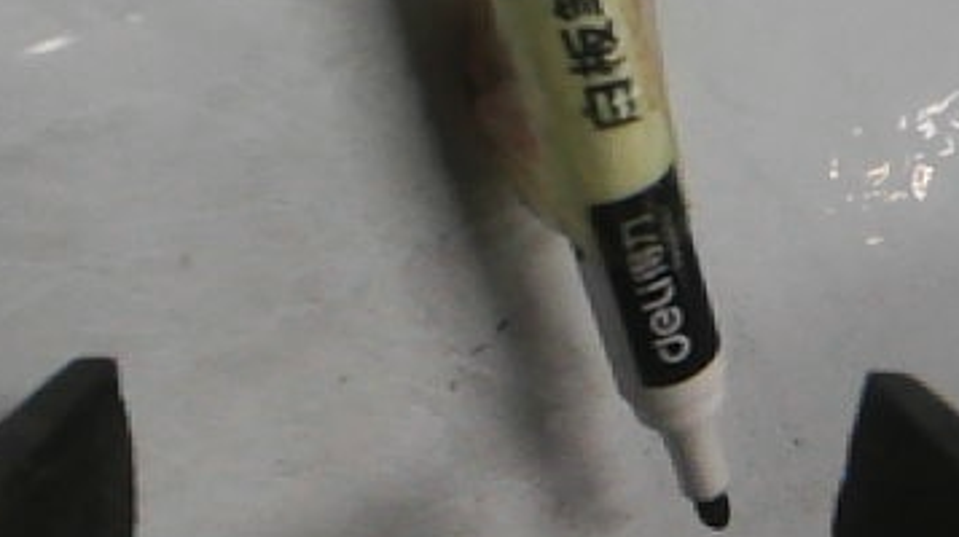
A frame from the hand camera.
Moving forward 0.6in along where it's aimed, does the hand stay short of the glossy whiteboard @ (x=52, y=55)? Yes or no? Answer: yes
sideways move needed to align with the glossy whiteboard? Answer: left by 1.8in
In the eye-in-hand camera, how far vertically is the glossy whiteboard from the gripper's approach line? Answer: up by 1.0in
